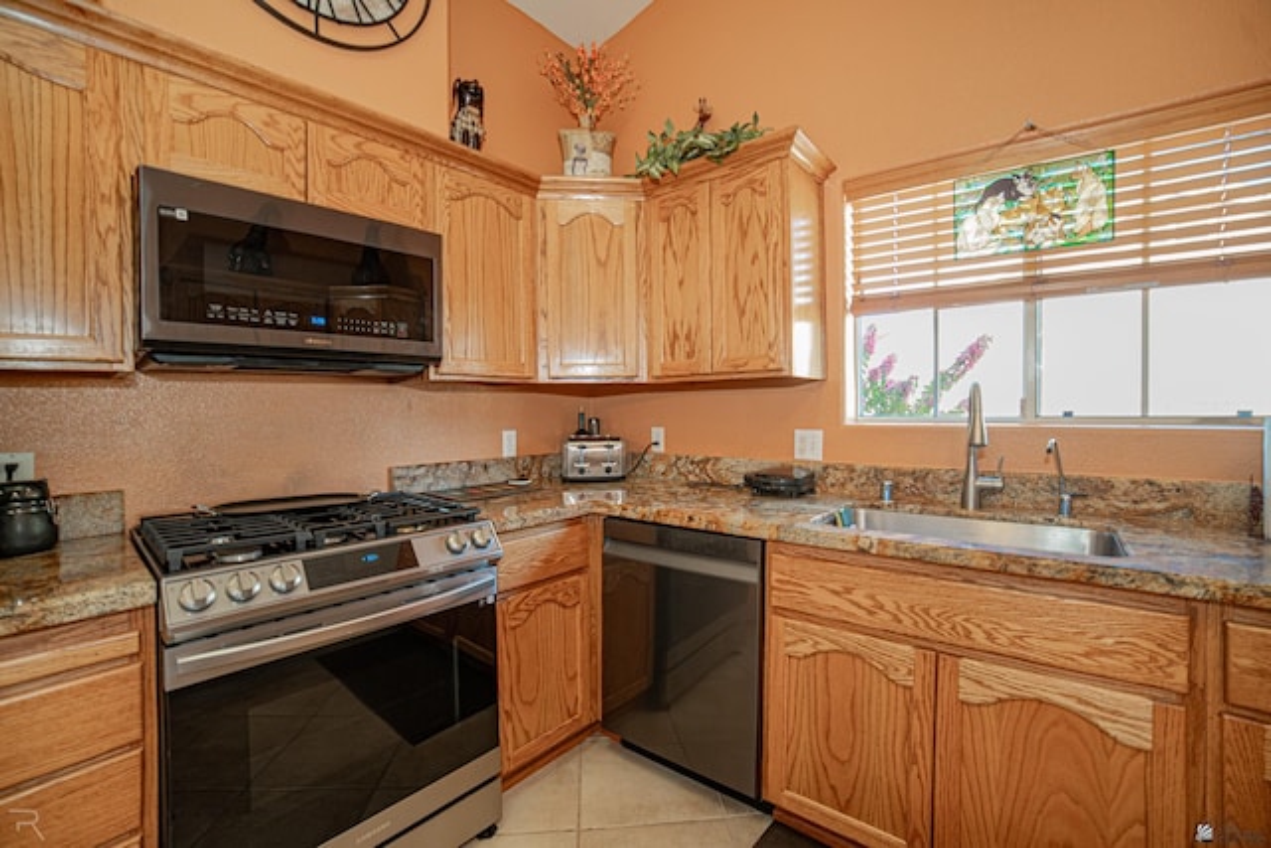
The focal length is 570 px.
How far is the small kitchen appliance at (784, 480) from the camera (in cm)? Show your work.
Edge pixels: (743, 481), (816, 481)
True size: about 28.4 cm
Size in pixels = 816 - 743 = 73 px
Distance from the camera = focal length * true size / size in pixels = 570 * 28.4 / 73 = 221.8 cm
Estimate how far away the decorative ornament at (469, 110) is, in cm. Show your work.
Edge pixels: (471, 79), (466, 147)
True size: about 27.0 cm
Size in pixels = sqrt((471 - 466)^2 + (147 - 79)^2) = 68 px
Distance from the camera = focal length * true size / size in pixels = 570 * 27.0 / 68 = 226.3 cm
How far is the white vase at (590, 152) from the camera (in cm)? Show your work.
Edge pixels: (559, 140), (615, 140)
True size: about 24.9 cm
Size in pixels = 615 - 559 = 56 px
Distance from the camera = focal length * true size / size in pixels = 570 * 24.9 / 56 = 253.4 cm
